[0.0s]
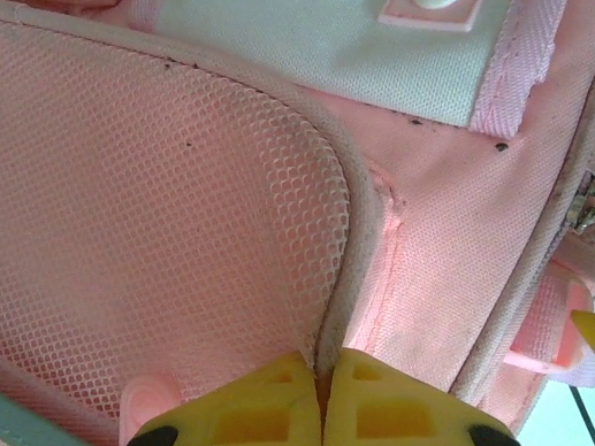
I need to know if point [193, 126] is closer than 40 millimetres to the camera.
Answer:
no
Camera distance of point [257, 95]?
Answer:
92 millimetres
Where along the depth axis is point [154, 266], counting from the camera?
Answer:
96 millimetres
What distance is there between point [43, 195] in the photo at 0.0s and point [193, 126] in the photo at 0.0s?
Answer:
39 millimetres
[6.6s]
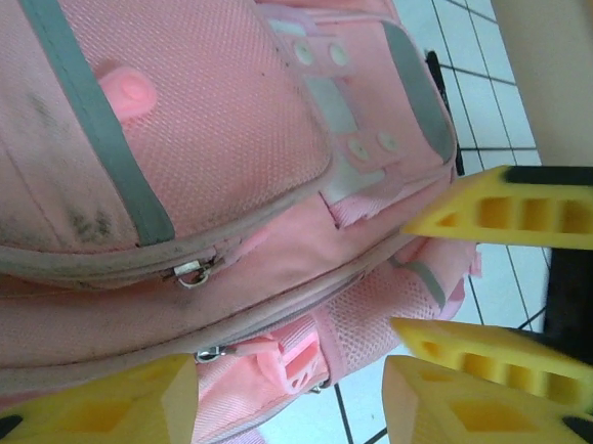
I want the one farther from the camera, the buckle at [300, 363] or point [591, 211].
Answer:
the buckle at [300, 363]
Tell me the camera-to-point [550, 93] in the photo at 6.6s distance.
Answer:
626 millimetres
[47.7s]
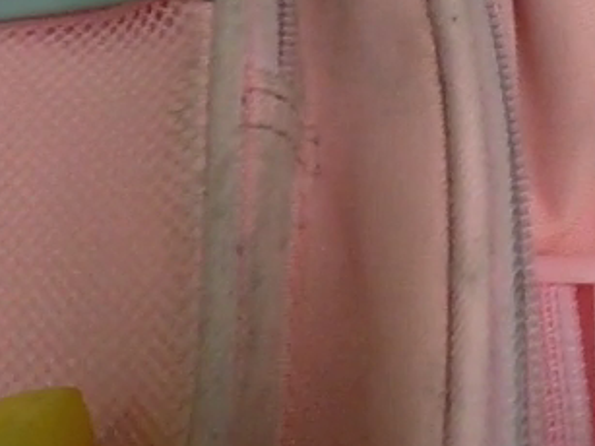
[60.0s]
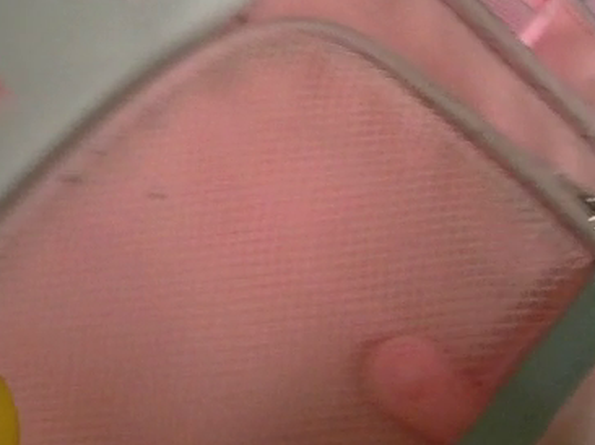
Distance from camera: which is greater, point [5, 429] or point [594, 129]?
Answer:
point [594, 129]
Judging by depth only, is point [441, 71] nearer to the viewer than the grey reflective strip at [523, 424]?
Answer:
no
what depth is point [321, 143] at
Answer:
132 millimetres
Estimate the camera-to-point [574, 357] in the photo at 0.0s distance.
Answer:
137 millimetres
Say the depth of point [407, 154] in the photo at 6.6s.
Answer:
251 millimetres
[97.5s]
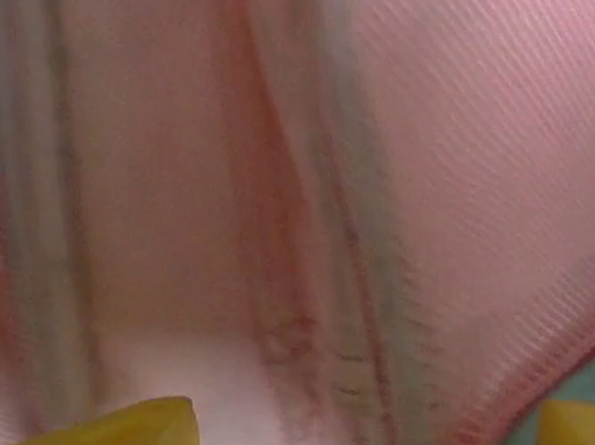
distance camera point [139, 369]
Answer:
116 millimetres
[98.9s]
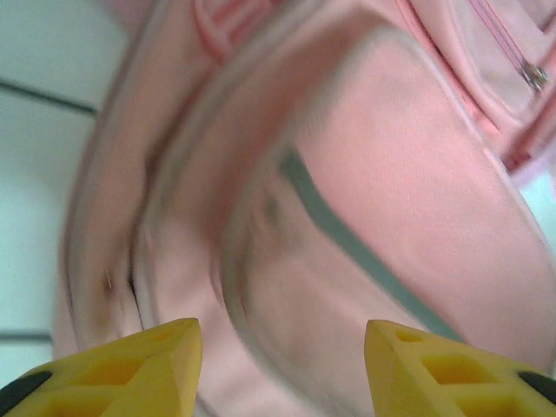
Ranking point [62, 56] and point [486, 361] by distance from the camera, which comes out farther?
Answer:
point [62, 56]
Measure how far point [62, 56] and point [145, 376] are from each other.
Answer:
139 millimetres
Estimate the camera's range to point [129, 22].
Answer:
151 millimetres
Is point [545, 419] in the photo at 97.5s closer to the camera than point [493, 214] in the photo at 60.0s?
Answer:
yes
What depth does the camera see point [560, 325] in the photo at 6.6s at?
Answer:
171 millimetres
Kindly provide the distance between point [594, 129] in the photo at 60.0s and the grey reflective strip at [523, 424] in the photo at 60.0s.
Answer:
68 millimetres
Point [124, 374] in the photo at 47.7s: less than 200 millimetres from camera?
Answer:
yes
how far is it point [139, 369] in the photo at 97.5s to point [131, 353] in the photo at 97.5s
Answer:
3 millimetres
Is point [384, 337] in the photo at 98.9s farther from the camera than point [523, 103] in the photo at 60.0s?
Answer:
no
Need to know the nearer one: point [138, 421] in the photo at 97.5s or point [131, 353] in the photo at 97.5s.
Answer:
point [138, 421] in the photo at 97.5s
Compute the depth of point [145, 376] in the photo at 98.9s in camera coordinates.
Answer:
63 millimetres
